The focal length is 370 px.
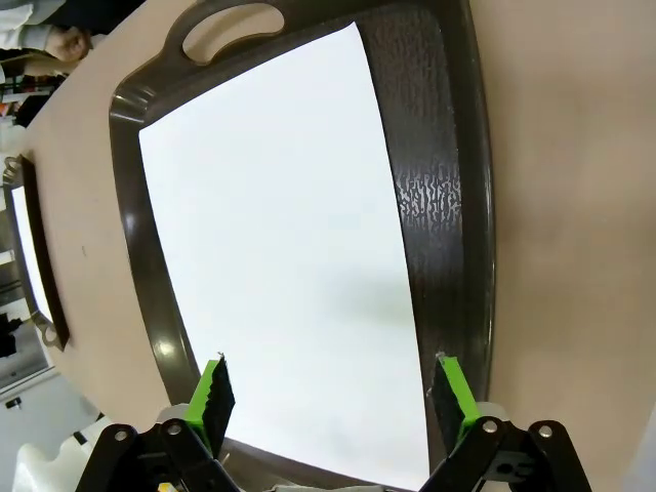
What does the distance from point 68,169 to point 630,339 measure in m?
0.643

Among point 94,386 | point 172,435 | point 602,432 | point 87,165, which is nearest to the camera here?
point 172,435

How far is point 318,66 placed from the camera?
19.3 cm

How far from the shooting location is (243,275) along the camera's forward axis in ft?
0.920

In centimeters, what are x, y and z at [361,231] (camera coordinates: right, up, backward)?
(2.2, 1.5, -21.0)

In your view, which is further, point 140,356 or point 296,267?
point 140,356

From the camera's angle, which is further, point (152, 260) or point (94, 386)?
point (94, 386)

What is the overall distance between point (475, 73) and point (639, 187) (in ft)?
0.286

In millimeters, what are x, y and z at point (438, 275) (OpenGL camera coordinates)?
(60, -9, -187)

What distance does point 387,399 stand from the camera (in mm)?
234

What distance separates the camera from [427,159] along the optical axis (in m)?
0.172

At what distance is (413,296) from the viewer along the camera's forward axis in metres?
0.201

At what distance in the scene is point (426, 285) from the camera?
0.634 ft

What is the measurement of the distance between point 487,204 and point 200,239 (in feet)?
0.735

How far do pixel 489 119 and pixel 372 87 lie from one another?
0.063 metres

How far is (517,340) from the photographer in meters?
0.166

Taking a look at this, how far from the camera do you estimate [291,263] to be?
0.250 metres

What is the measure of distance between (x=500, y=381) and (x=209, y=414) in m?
0.151

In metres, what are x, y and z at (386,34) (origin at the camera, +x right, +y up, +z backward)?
(0.033, 0.112, -0.163)

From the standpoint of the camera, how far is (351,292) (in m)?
0.228

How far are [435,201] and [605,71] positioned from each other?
104 millimetres

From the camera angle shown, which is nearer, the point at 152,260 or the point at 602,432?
the point at 602,432

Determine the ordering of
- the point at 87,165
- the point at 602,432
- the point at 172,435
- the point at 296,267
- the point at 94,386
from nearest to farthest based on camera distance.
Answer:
the point at 172,435 → the point at 602,432 → the point at 296,267 → the point at 87,165 → the point at 94,386
